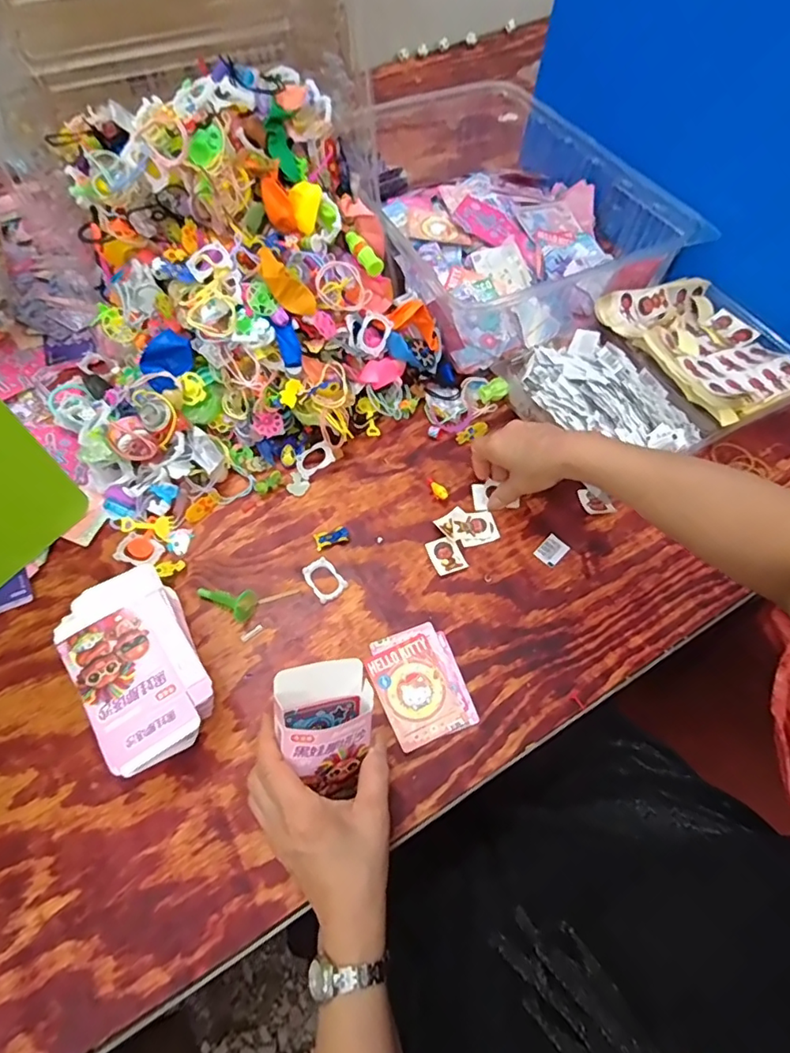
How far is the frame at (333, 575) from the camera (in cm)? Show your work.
Edge pixels: (310, 563), (338, 597)
Real span ~ 4.3 cm
Span in pixels = sqrt((338 - 310)**2 + (597 - 563)**2) = 44 px
Focal length ~ 540 px
Distance from the camera = focal length * real span / span in pixels = 540 * 4.3 / 44 = 52.8 cm
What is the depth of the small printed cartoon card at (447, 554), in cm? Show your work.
Edge pixels: (438, 538), (455, 573)
Real span ~ 3.8 cm
Span in pixels = sqrt((455 - 438)**2 + (573 - 538)**2) = 39 px
Distance from the camera = focal length * real span / span in pixels = 540 * 3.8 / 39 = 52.6 cm
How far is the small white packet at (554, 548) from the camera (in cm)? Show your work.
Edge pixels: (561, 540), (541, 562)
Real span ~ 3.0 cm
Span in pixels = sqrt((561 - 541)**2 + (562 - 540)**2) = 30 px
Distance from the camera = focal length * real span / span in pixels = 540 * 3.0 / 30 = 54.0 cm
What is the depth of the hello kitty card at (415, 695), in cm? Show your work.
Edge pixels: (393, 634), (437, 739)
Real span ~ 10.2 cm
Span in pixels = sqrt((437 - 393)**2 + (739 - 634)**2) = 114 px
Distance from the camera = focal length * real span / span in pixels = 540 * 10.2 / 114 = 48.3 cm
